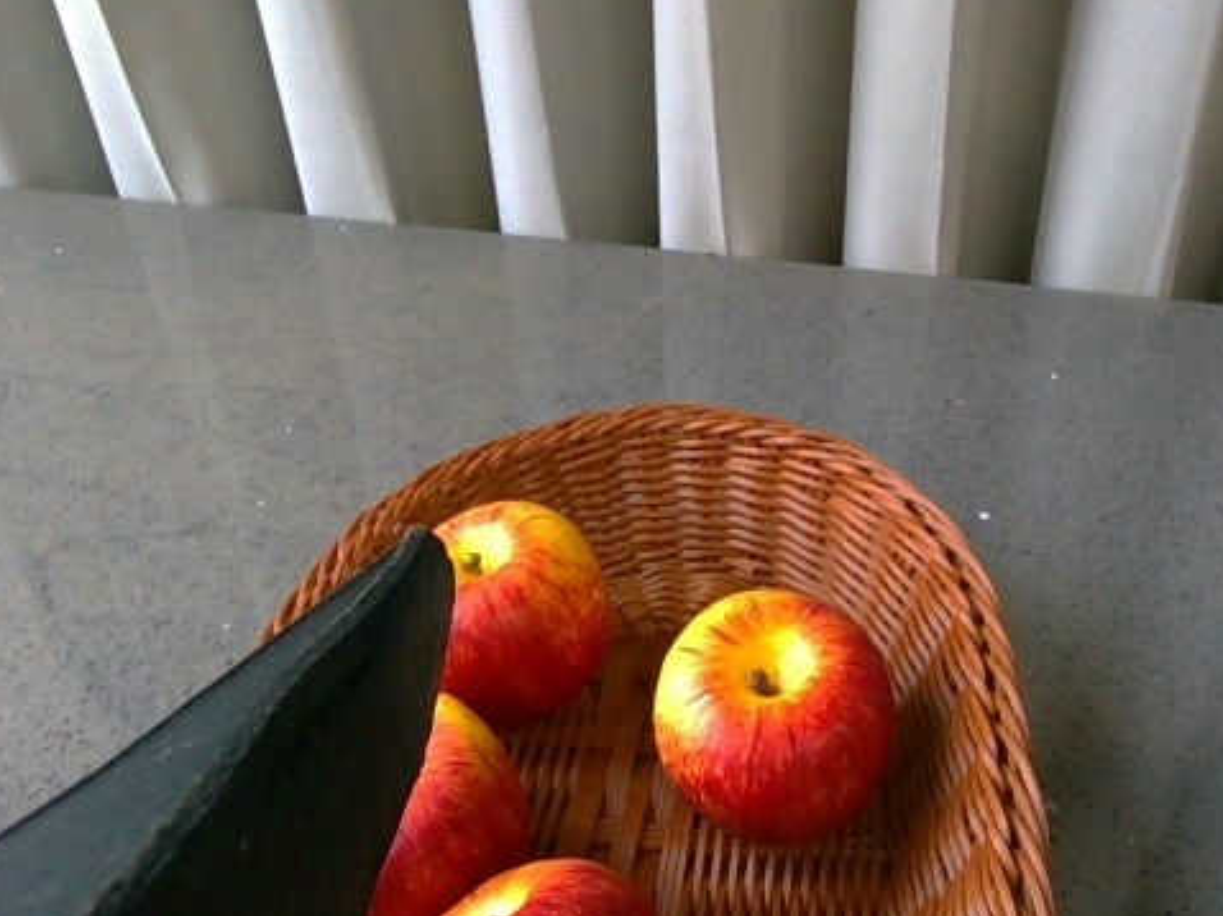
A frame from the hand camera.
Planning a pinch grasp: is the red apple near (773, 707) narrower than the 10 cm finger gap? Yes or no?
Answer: Yes.
